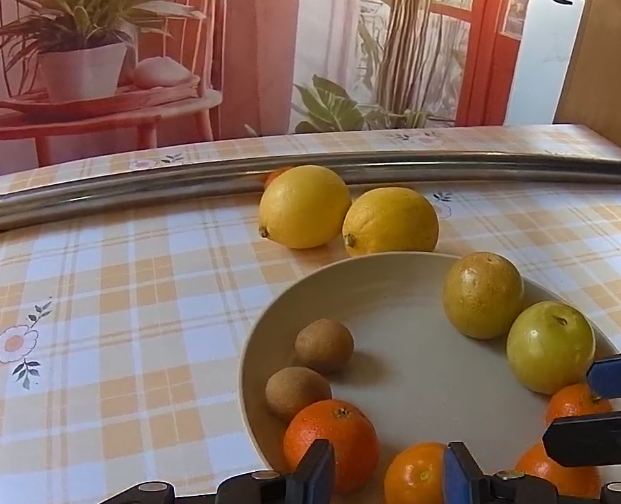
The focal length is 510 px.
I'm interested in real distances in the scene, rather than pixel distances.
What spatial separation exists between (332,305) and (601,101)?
640mm

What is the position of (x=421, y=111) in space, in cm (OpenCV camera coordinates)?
(18.2, -24.4, 84.6)

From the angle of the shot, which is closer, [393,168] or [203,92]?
[393,168]

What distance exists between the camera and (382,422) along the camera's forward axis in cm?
22.7

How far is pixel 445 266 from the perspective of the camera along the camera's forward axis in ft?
0.989

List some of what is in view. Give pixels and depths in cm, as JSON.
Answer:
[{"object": "checked desk", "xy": [53, 307], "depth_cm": 29.3}, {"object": "orange", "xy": [349, 439], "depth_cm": 18.2}, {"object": "long metal pole", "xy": [384, 169], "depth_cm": 42.4}]

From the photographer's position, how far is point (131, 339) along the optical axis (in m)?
0.273

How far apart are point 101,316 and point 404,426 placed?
186mm

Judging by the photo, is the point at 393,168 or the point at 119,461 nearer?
the point at 119,461

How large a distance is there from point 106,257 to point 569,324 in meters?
0.293

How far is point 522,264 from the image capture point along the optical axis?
0.352m

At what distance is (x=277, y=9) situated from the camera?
72.2cm

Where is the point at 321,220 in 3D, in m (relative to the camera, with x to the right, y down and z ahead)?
(0.007, -0.020, 0.327)

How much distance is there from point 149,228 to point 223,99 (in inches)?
18.77

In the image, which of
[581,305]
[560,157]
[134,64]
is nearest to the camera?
[581,305]

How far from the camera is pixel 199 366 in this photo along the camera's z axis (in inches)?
10.20

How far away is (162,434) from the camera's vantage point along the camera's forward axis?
8.72 inches

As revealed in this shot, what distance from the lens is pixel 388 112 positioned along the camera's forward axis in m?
0.842
